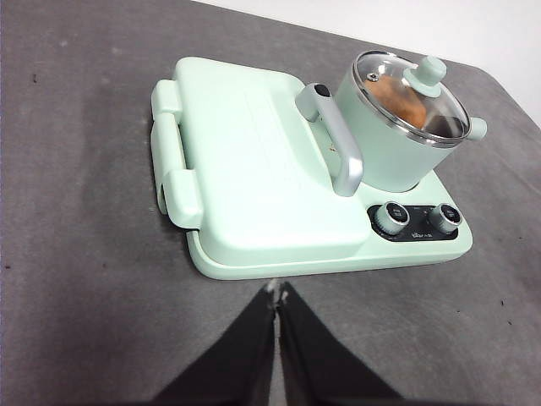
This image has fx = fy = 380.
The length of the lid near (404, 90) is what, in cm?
Roughly 15.2 centimeters
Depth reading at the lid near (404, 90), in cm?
Roughly 44.0 centimeters
